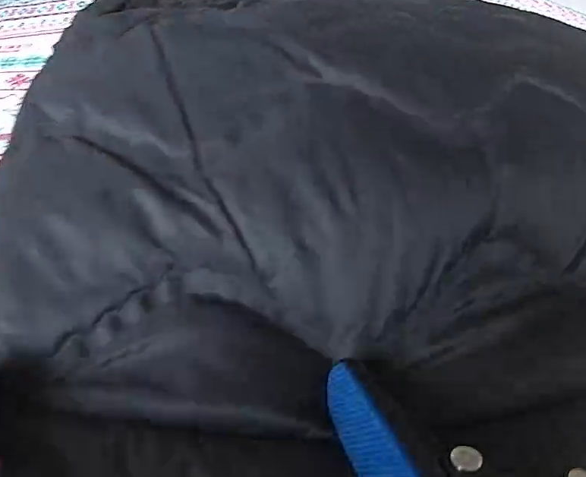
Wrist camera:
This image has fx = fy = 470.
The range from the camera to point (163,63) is 0.146 m.
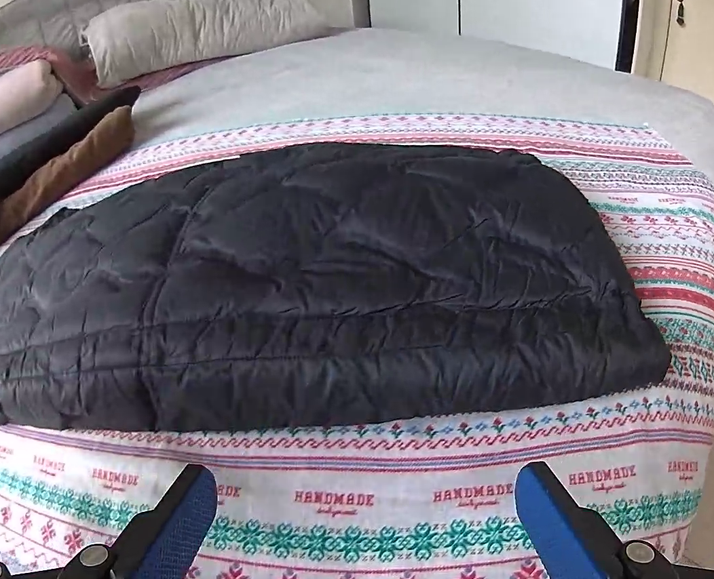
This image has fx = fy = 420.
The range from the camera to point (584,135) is 0.566 m.
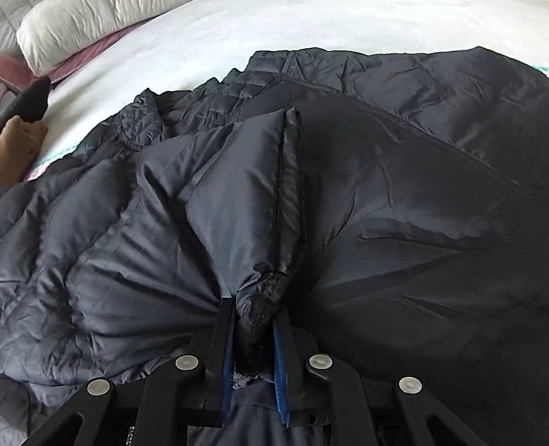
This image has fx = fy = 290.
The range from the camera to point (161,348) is 0.115 m.
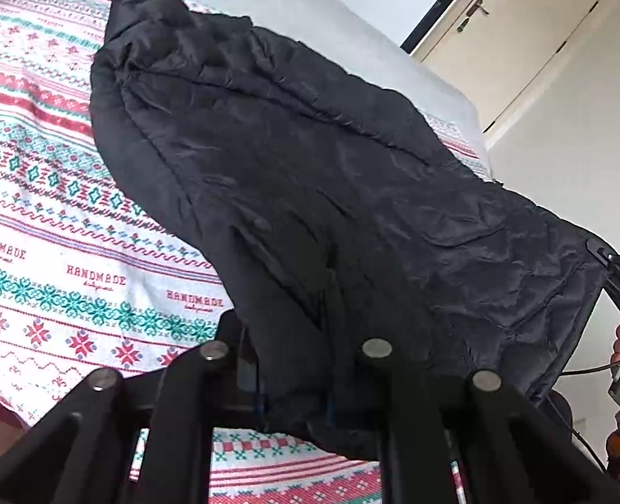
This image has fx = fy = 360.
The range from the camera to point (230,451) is 0.182 m.
